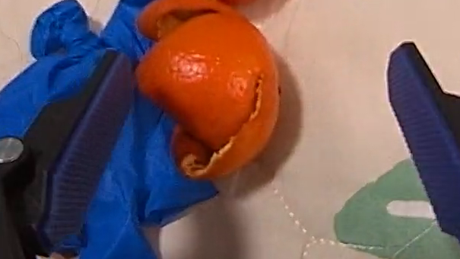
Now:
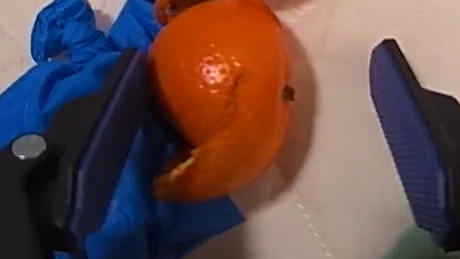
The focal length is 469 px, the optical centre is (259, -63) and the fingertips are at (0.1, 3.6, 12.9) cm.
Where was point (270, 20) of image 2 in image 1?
[251, 30]
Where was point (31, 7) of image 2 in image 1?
[30, 13]
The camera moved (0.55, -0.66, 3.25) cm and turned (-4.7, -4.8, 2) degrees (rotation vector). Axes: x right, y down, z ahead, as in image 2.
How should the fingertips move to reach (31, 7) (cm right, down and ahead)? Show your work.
Same point in image 1: (30, 13)
Lens distortion: large, but it mostly cancels out here
With the camera's turn undone = (30, 13) rotated by (4.7, 4.8, -2) degrees = (81, -21)
Shift in x = 81 - 31 = 50 px
Pixels from centre = 81 - 259 = -178 px
Depth = (focal length * move right - pixels from centre * move ahead) / shift = (469 * 0.55 - (-178) * 3.25) / 50 = (257.95 - (-578.5)) / 50 = 836.45 / 50 = 16.7 cm
Right of the camera: about -8.9 cm
Down from the camera: about 2.7 cm
From the fingertips = (right, down, depth) - fingertips = (-8.9, 2.7, 16.7) - (0.1, 3.6, 12.9) = (-9.0, -0.9, 3.8) cm
Between the fingers? no
